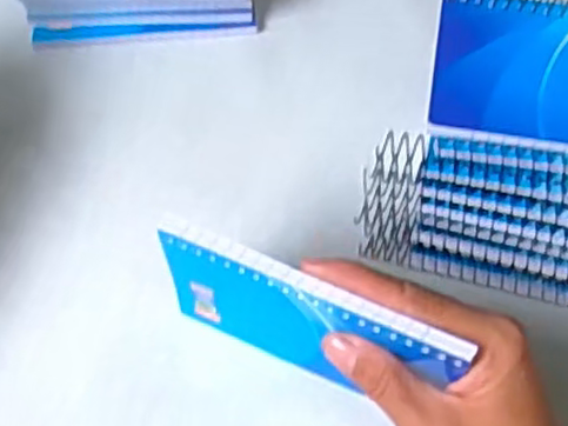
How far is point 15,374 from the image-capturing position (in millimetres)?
373

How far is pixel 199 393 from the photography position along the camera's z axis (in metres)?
0.365

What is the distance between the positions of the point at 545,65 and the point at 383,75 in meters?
0.124

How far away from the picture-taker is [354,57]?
18.22 inches

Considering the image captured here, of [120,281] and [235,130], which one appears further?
[235,130]

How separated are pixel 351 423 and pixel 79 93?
0.237 m

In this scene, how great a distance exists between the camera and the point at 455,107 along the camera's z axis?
1.093 feet

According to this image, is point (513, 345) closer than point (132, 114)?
Yes

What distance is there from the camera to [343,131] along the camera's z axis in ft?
1.436

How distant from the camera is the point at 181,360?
1.225 feet

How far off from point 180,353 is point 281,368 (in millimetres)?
47

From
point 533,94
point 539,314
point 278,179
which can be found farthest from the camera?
point 278,179

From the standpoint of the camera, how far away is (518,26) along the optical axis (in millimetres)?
356

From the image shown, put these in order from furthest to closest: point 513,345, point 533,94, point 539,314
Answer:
point 539,314, point 533,94, point 513,345

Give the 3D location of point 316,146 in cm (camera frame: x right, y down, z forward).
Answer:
(1.8, -3.6, 43.4)

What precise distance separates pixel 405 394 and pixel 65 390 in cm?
15.7

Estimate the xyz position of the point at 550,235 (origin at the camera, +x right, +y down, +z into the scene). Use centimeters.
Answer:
(11.6, 1.0, 34.6)

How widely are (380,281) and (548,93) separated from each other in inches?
4.42

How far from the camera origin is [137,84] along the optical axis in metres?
0.458

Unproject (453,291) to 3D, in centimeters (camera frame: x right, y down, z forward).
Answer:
(8.2, 3.8, 38.8)

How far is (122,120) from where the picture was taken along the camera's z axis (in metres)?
0.447

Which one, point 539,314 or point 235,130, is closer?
point 539,314

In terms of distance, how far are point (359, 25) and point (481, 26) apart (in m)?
0.130
